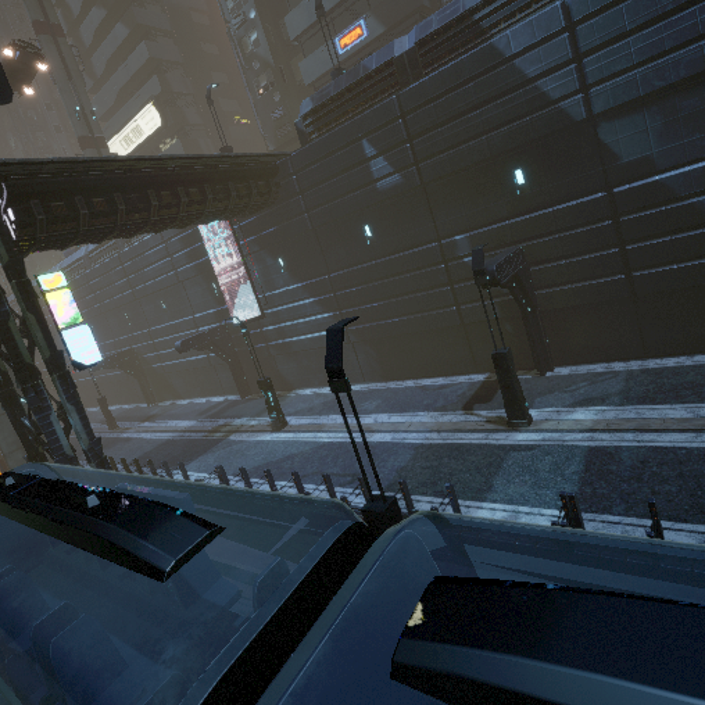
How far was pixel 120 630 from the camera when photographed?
5695 mm

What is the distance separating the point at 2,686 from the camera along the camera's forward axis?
468cm

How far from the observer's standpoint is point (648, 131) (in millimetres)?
13810

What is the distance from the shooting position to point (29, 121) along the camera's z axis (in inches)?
2252

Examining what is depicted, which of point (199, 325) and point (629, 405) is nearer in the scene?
point (629, 405)

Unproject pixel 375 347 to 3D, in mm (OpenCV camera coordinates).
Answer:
(1061, -311, 22201)

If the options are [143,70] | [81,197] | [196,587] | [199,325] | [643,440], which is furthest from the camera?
[143,70]

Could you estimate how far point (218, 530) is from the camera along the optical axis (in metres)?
3.63

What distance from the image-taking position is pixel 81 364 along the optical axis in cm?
1368

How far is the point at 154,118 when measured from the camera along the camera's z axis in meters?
39.8

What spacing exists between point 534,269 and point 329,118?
36.0ft

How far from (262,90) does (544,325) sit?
28.3 metres

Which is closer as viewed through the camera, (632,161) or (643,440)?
(643,440)

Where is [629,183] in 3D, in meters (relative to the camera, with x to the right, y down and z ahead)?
(8.86, -5.48, 14.68)

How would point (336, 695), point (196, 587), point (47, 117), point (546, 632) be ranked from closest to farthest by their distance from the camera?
point (546, 632), point (336, 695), point (196, 587), point (47, 117)

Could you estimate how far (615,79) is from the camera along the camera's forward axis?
535 inches

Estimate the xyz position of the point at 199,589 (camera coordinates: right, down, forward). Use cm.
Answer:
(-176, 267, 510)

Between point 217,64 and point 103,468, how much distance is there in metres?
46.2

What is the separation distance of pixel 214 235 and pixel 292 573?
2512 centimetres

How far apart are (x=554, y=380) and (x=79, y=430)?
1614 centimetres

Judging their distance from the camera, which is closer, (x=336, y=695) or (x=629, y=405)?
(x=336, y=695)

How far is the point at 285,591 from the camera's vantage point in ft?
9.89

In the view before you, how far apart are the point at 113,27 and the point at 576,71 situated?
4717 cm
